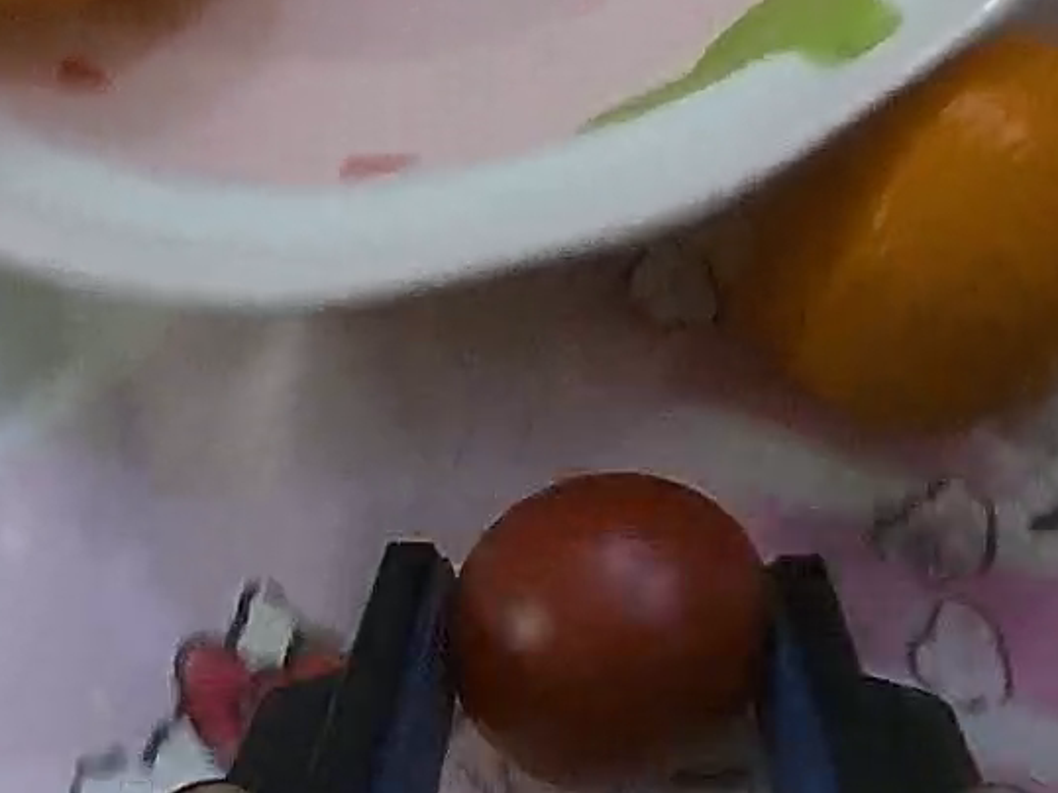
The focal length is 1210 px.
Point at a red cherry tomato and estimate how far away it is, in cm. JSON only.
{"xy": [607, 625], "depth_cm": 10.3}
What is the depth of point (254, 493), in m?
0.137
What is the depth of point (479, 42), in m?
0.141
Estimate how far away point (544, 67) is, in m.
0.135
